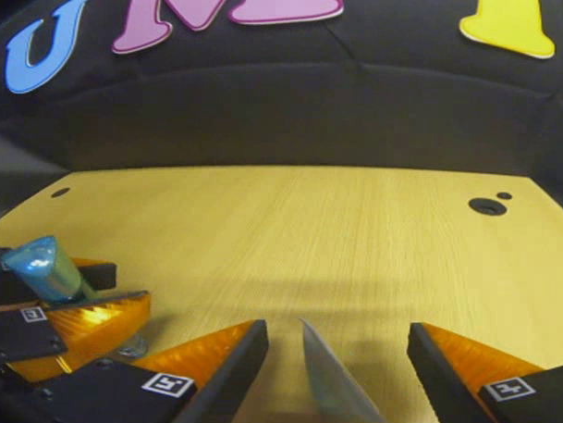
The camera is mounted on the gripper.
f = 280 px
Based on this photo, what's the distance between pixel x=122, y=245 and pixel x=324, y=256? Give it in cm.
24.7cm

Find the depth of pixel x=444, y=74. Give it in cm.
32.6cm

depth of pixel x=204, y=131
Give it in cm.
49.7cm

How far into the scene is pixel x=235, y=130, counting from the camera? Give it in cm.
48.7cm

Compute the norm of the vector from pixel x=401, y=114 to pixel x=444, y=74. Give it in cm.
11.1cm

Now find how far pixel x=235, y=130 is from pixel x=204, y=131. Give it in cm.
6.3cm

